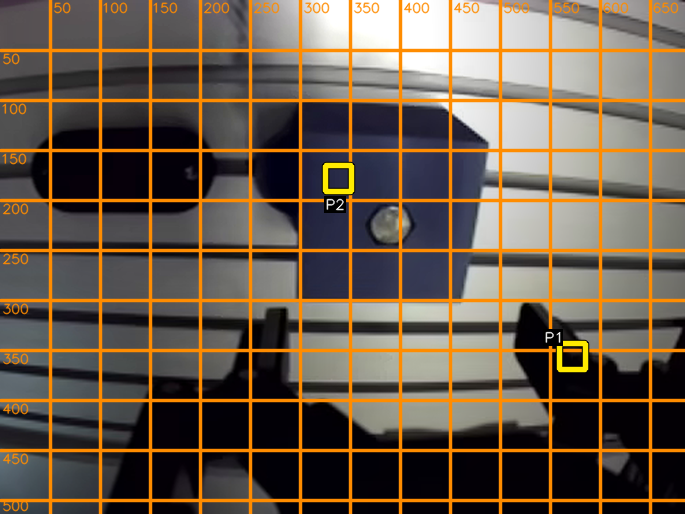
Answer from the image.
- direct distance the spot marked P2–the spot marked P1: 11.0 centimetres.
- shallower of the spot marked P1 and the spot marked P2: The spot marked P1.
